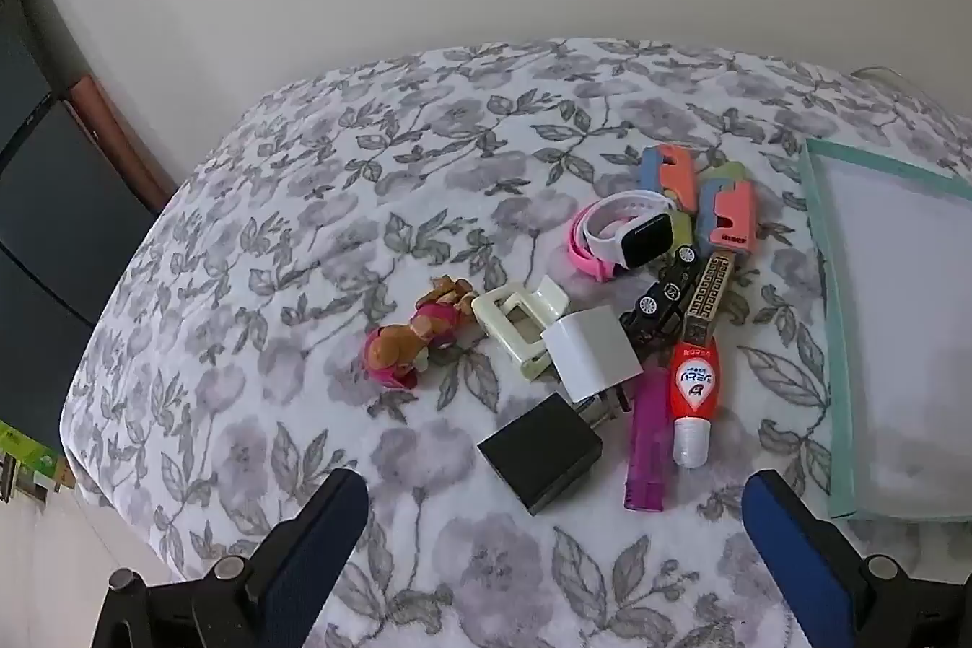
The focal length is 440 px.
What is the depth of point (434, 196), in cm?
34.7
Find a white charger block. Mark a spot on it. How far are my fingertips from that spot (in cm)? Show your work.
Where the fingertips would meet: pixel (550, 460), depth: about 13.1 cm
White charger block: pixel (592, 353), depth: about 21.8 cm
Forward = object depth - fingertip depth = 21.8 - 13.1 = 8.7 cm
Right of the fingertips: about 2.0 cm
Down from the fingertips: about -3.1 cm
Total distance = sqrt(forward^2 + right^2 + down^2) = sqrt(8.7^2 + 2.0^2 + (-3.1)^2) = 9.4 cm
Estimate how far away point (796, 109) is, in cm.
35.4
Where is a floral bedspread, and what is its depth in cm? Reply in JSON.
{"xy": [596, 633], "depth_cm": 18.7}
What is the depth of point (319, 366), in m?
0.285
